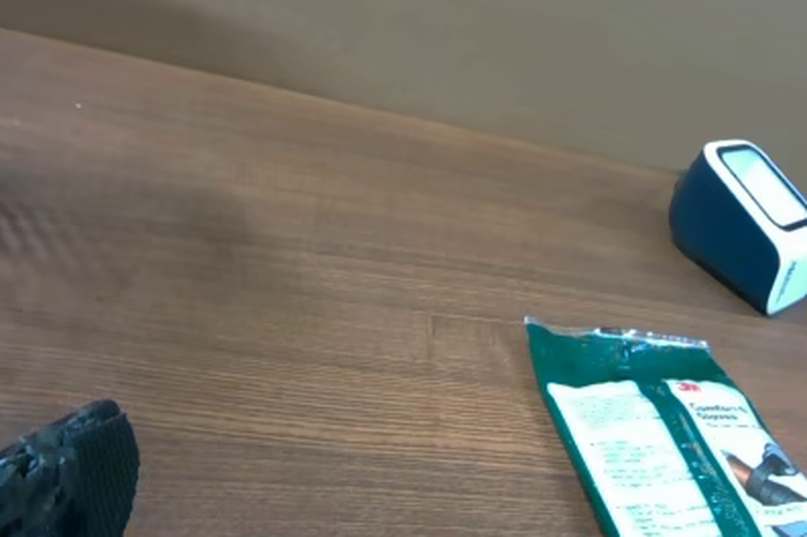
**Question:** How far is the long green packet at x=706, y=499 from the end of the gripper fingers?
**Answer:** Approximately 25.6 cm.

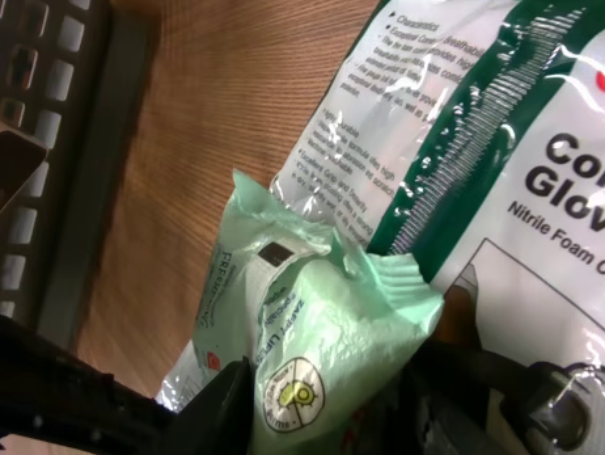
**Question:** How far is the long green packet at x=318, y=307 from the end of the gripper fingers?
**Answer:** Approximately 2.1 cm.

